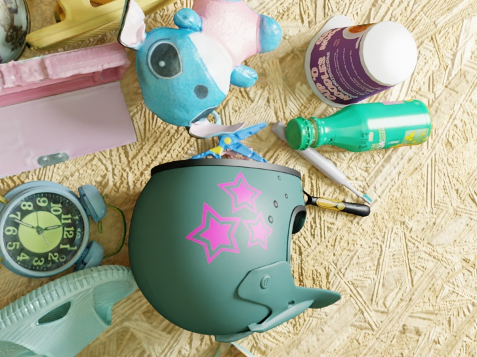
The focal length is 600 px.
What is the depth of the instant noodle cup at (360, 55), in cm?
81.8
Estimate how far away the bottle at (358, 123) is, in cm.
83.7
